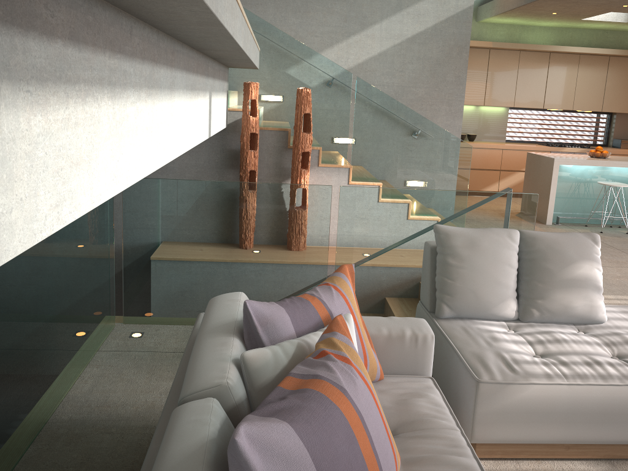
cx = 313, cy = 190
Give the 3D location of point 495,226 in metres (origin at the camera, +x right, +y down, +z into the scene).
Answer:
(1.21, 0.24, 3.62)

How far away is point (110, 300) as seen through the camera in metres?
3.40

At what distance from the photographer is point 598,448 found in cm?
241

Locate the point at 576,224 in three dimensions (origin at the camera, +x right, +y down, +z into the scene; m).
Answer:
(3.60, 0.47, 7.44)

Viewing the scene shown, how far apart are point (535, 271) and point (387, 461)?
184cm

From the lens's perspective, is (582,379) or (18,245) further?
(582,379)

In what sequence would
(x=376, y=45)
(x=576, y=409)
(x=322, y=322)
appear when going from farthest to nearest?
(x=376, y=45), (x=576, y=409), (x=322, y=322)

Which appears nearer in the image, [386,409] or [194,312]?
[386,409]

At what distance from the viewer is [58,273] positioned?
101 inches

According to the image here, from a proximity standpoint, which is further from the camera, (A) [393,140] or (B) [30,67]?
(A) [393,140]

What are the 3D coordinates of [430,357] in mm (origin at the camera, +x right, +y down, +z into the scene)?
(497, 714, 2306)

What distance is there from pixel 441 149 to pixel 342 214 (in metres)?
2.49

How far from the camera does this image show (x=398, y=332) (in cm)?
230

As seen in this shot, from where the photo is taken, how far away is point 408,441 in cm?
184

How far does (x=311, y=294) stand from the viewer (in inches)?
80.0

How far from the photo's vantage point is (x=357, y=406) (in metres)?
1.39

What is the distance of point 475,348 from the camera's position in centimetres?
256

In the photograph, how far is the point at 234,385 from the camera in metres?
1.49

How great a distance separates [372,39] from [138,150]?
5242mm

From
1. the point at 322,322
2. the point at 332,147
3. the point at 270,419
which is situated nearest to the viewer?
the point at 270,419

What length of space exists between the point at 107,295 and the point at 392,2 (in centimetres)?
497

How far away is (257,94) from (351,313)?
11.4ft

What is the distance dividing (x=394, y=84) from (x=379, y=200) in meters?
3.63
